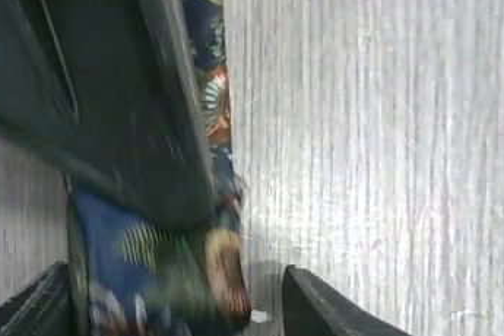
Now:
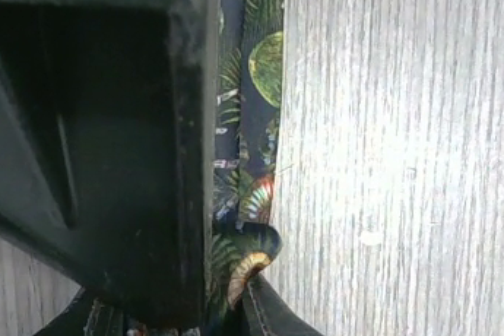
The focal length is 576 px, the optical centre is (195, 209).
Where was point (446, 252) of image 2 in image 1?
hidden
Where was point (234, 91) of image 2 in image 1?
hidden
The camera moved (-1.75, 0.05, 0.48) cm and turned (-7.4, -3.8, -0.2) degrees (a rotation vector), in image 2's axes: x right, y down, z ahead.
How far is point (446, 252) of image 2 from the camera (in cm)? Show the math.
Match in image 1: hidden, so can't triangulate
Depth by eye: about 15.2 cm
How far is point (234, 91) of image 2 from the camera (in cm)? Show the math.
Match in image 1: hidden, so can't triangulate
Depth by eye: about 14.6 cm
